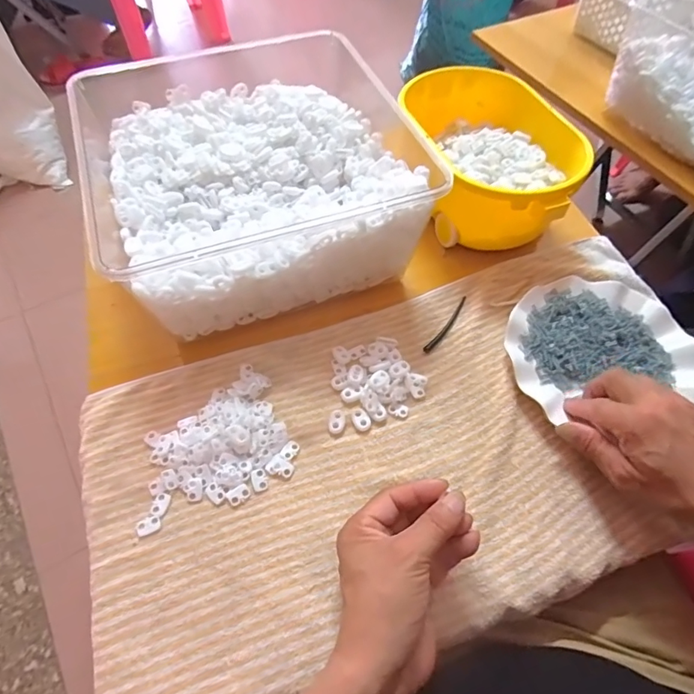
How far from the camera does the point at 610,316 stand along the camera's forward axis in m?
0.483

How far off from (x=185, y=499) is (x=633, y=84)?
77.8 cm

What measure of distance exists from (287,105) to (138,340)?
296 mm

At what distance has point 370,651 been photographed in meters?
0.267

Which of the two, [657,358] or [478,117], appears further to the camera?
[478,117]

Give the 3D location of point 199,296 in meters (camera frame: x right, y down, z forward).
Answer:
(-0.130, -0.044, 0.406)

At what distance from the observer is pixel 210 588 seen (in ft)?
1.164

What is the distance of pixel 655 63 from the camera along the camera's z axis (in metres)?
0.634

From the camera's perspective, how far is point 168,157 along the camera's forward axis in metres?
0.472

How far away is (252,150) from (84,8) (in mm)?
1809

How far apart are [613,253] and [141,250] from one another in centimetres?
51.6

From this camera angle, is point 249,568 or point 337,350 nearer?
point 249,568

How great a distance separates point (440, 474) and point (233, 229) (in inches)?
11.61

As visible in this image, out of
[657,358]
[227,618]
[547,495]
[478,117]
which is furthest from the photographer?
[478,117]

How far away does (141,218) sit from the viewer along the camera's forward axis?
434 mm

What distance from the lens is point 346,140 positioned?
49.8 cm

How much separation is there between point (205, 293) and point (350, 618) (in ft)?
0.907

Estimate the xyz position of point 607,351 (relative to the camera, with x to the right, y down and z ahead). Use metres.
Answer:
(0.257, 0.004, 0.457)

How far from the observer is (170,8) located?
2.180m

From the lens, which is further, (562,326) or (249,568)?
(562,326)

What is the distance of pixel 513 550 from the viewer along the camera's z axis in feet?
1.234

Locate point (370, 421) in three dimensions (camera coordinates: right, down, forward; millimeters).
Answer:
(21, 68, 423)

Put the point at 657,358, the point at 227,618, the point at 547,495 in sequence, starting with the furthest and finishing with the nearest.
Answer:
the point at 657,358, the point at 547,495, the point at 227,618
